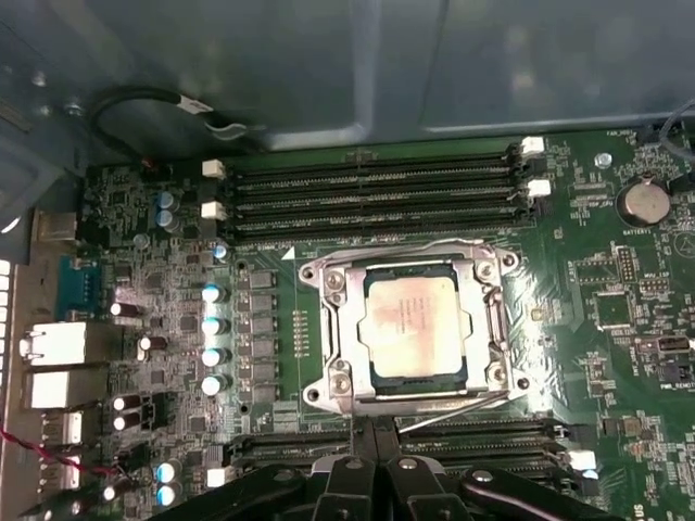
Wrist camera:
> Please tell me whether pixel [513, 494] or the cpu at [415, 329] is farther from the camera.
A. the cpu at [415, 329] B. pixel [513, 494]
A
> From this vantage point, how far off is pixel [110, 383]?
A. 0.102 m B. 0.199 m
B
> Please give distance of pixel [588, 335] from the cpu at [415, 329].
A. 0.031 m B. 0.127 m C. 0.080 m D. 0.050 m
C
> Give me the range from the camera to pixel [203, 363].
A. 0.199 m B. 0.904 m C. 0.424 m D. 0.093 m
A
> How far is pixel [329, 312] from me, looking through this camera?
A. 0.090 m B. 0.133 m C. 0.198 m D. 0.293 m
C
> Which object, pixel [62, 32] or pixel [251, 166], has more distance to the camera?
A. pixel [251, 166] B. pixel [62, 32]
A
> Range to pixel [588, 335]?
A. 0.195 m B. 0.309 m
A
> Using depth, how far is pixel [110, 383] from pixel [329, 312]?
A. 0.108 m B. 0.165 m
A
